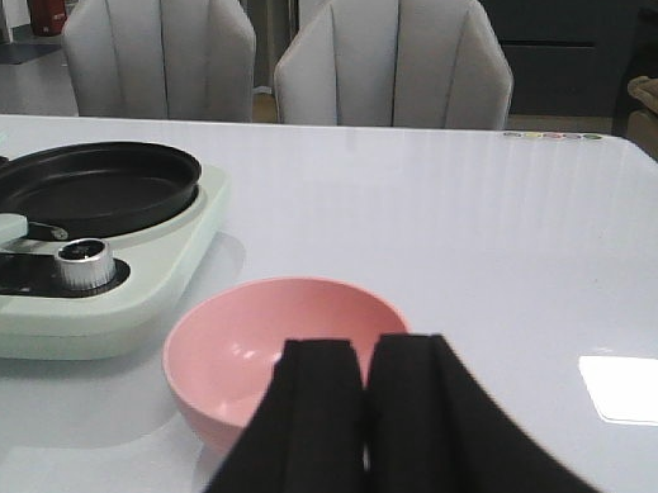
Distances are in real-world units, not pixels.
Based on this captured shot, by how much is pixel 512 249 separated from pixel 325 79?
32.58 inches

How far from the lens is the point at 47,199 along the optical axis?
1.669 feet

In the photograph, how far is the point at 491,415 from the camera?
8.7 centimetres

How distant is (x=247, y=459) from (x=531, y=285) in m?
0.461

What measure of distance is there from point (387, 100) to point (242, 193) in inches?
29.34

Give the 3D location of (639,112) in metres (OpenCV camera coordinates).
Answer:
(0.798, -0.345, 1.573)

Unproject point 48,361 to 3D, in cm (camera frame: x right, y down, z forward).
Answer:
(-17.9, 7.3, 41.3)

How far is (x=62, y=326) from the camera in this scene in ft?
1.195

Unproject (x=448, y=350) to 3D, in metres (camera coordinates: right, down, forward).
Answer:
(0.020, 0.018, 0.107)

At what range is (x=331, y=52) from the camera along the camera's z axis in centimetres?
129.2

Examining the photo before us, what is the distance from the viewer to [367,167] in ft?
2.454

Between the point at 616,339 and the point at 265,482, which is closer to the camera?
the point at 265,482

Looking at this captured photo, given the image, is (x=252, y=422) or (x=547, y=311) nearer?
(x=252, y=422)

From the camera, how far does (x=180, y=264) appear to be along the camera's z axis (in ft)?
1.370

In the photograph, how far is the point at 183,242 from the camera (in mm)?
437

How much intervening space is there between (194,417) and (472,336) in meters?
0.220

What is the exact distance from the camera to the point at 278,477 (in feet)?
0.252

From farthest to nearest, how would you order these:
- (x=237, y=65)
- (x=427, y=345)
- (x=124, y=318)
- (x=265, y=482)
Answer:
(x=237, y=65)
(x=124, y=318)
(x=427, y=345)
(x=265, y=482)

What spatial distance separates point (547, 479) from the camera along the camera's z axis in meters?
0.073

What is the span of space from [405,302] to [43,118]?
687mm

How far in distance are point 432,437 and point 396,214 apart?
54.3cm

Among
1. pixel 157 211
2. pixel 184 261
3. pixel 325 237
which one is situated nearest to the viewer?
pixel 184 261
